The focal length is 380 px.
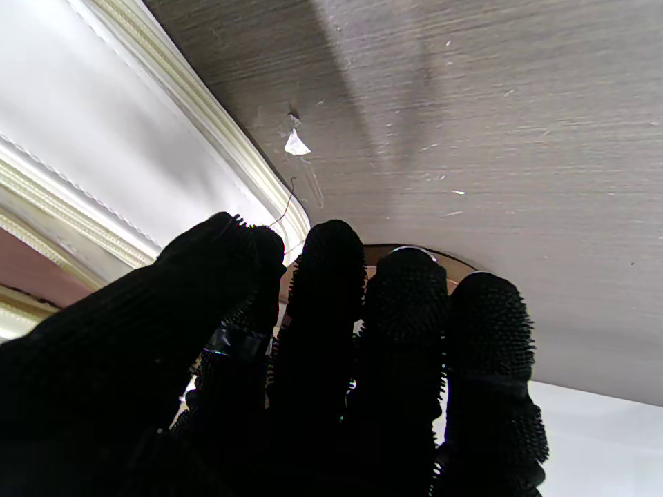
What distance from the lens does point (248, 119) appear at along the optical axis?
0.175m

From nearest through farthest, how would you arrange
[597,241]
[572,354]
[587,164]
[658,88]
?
1. [658,88]
2. [587,164]
3. [597,241]
4. [572,354]

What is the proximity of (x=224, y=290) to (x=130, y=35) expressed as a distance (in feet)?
0.352

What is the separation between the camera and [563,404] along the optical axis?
17.47 inches

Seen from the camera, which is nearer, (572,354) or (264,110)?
(264,110)

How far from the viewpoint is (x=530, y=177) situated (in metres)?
0.166

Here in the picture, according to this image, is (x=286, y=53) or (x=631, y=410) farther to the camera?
(x=631, y=410)

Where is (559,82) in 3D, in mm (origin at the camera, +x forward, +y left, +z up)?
(126, -68, 50)

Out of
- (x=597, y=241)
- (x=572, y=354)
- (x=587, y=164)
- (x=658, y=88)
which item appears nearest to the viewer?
(x=658, y=88)

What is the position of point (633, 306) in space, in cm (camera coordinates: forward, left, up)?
(24.0, -17.3, -3.4)

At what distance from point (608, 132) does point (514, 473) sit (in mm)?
111

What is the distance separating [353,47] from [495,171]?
0.259ft

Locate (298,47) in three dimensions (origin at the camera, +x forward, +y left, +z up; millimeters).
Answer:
(134, 12, 70)

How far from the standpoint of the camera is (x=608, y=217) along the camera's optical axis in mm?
176

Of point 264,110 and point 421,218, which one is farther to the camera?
point 421,218

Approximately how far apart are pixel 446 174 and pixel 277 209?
86mm

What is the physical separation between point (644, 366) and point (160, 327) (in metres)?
0.390

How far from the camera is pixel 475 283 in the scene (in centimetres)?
10.7

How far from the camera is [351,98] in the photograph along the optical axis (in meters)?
0.150

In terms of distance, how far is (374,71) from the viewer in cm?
13.7

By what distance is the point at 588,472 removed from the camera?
0.413 metres

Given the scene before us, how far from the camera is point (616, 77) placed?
120 millimetres

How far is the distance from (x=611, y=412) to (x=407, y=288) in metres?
0.454
